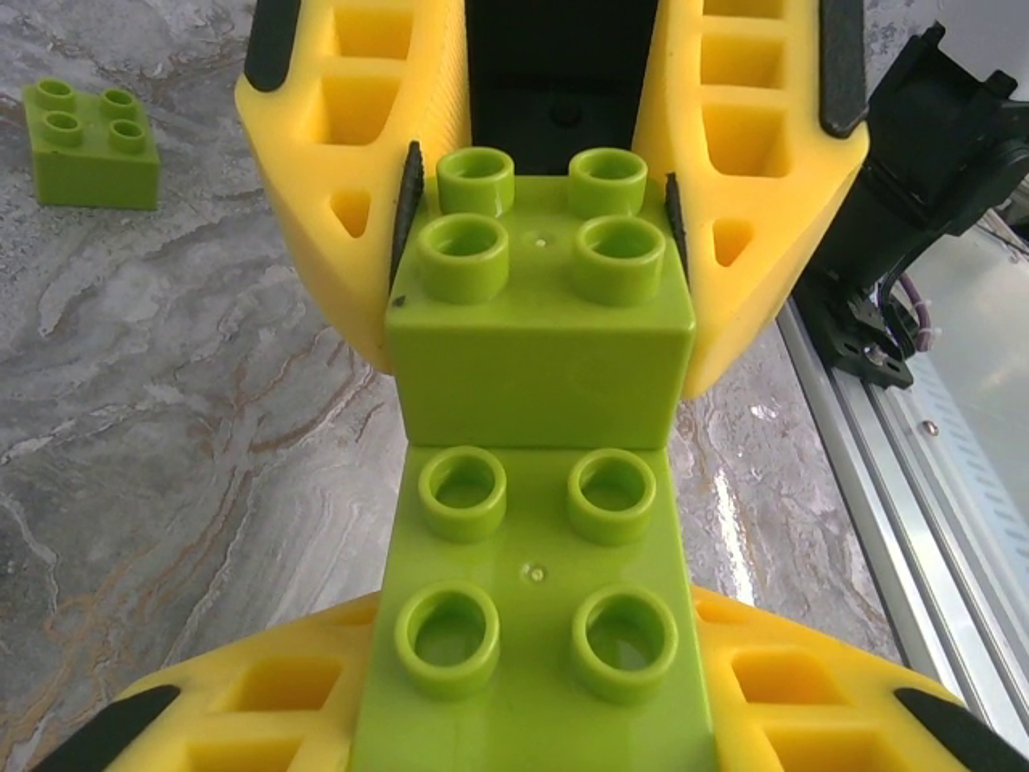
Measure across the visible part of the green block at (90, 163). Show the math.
Physical span ≈ 3.5 cm
Opposite edges: (90, 95), (90, 205)
Span in the image = 205 - 95 = 110 px
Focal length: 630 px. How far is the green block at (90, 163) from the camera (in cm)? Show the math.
Distance from the camera = focal length · physical span / span in the image = 630 · 3.5 / 110 = 20.0 cm
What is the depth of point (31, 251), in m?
0.176
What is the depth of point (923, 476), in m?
0.330
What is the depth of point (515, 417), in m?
0.072
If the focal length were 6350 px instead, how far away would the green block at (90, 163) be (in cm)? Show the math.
Distance from the camera = focal length · physical span / span in the image = 6350 · 3.5 / 110 = 202.0 cm
